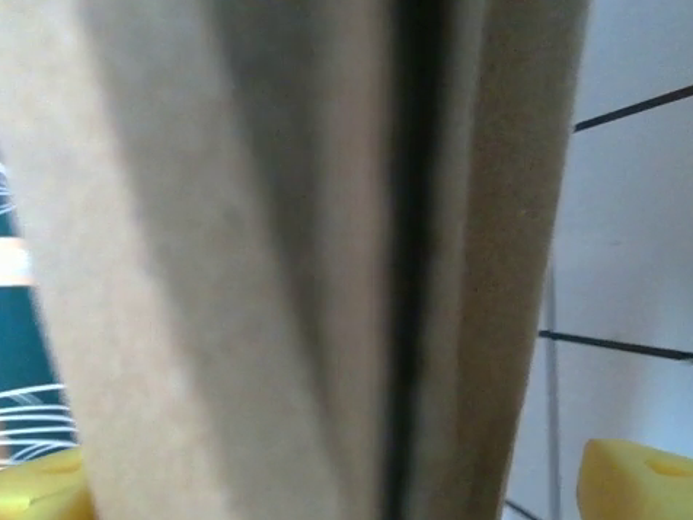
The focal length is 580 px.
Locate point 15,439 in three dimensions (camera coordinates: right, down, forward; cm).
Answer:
(-29.3, 15.8, 51.2)

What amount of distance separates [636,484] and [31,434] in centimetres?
55.9

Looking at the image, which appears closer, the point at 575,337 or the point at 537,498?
the point at 575,337

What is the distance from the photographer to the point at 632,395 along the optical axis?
0.784 ft

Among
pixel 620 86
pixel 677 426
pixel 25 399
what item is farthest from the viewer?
pixel 25 399

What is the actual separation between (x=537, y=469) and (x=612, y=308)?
0.104m

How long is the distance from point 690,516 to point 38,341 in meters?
0.554

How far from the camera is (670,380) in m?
0.221

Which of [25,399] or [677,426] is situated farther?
[25,399]

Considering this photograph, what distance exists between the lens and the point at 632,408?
239mm

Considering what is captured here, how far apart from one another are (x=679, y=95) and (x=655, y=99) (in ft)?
0.035

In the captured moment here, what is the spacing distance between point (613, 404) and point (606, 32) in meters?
0.163

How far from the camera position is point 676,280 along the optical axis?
0.715 feet

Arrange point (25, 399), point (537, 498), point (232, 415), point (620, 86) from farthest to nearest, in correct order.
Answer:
point (25, 399) → point (537, 498) → point (620, 86) → point (232, 415)

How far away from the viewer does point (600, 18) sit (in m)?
0.251

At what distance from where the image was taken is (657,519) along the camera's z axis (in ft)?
0.232

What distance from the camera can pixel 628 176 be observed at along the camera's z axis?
0.239 metres

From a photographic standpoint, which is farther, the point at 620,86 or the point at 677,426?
the point at 620,86

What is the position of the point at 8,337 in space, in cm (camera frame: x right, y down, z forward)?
(-29.8, 6.8, 51.1)

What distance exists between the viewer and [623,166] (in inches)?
9.46

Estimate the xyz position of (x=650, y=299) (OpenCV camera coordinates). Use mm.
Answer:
(123, 16, 230)

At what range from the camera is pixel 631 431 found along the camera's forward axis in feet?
0.789

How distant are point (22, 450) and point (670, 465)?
22.26 inches
